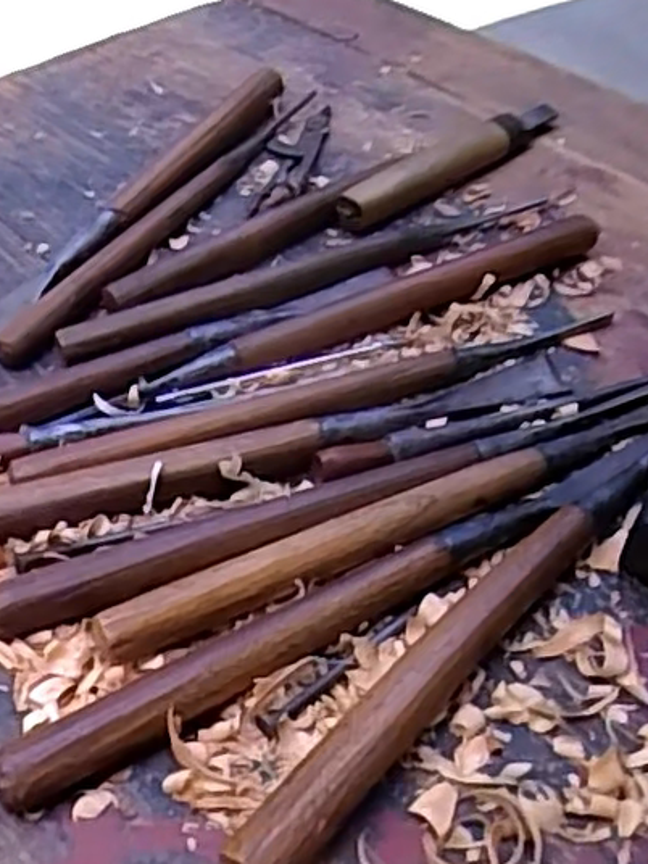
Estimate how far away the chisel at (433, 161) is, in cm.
47.9
